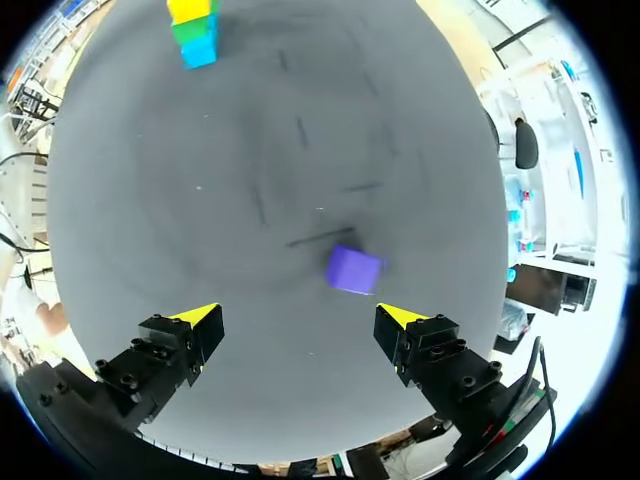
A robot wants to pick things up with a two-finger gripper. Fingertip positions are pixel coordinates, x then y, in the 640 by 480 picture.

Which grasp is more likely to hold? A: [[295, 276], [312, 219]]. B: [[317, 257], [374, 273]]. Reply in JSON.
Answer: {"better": "B", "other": "misses"}

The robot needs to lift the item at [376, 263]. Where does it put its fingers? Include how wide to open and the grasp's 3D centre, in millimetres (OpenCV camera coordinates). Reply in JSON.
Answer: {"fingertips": [[341, 292], [355, 238]], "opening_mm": 47, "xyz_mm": [36, 28, 171]}

